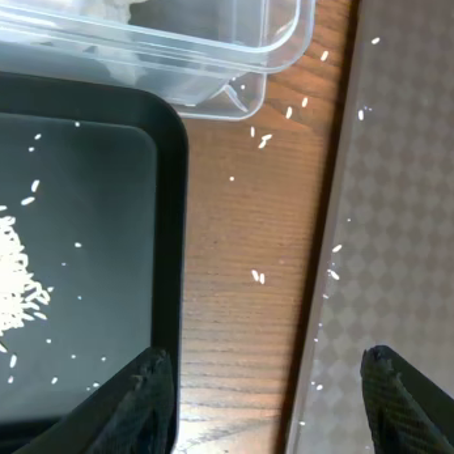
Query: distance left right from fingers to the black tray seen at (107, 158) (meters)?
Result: Close to 0.081 meters left.
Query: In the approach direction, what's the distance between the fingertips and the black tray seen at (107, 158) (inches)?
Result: I'd say 5.7 inches.
